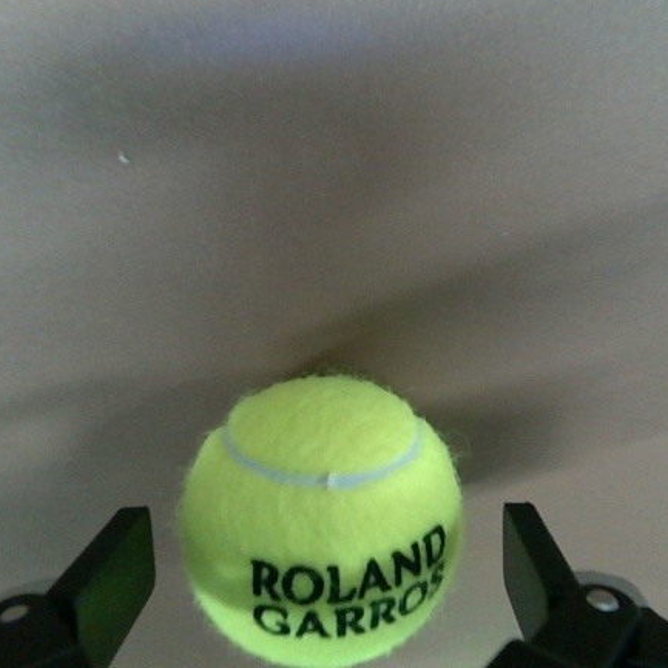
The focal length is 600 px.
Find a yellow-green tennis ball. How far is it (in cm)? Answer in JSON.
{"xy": [321, 520], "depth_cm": 12.1}
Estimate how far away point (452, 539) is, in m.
0.14
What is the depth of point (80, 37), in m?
0.12
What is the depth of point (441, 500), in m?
0.14
